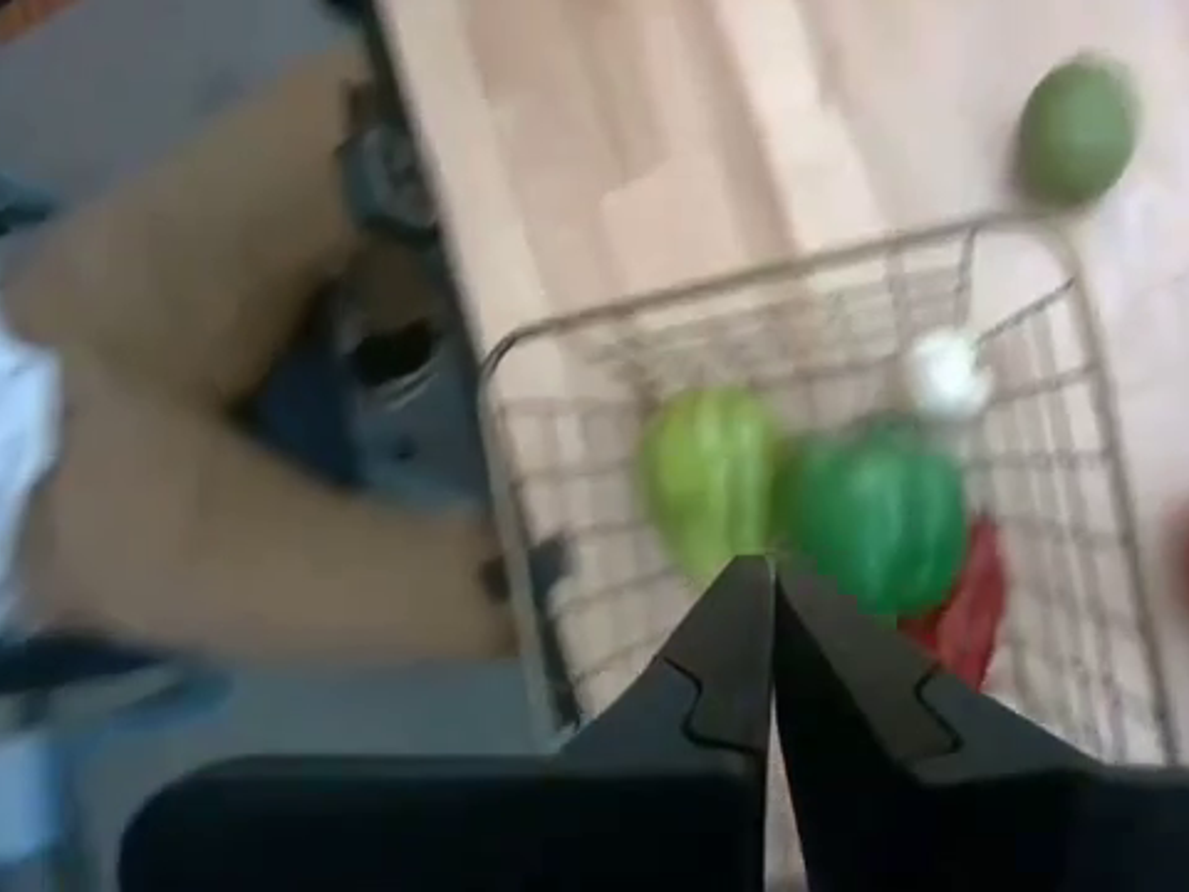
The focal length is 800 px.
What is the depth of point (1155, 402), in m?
0.36
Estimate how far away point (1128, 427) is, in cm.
36.3
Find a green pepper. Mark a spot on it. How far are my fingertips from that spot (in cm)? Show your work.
Where the fingertips would meet: at (785, 586), depth ≈ 10.9 cm
Green pepper: at (712, 434), depth ≈ 36.1 cm
Ahead = object depth - fingertip depth = 36.1 - 10.9 = 25.2 cm
Right of the fingertips ≈ -0.8 cm
Down from the fingertips ≈ -2.5 cm
Distance = sqrt(ahead^2 + right^2 + down^2) = sqrt(25.2^2 + (-0.8)^2 + (-2.5)^2) = 25.3 cm
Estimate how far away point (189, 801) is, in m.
0.04
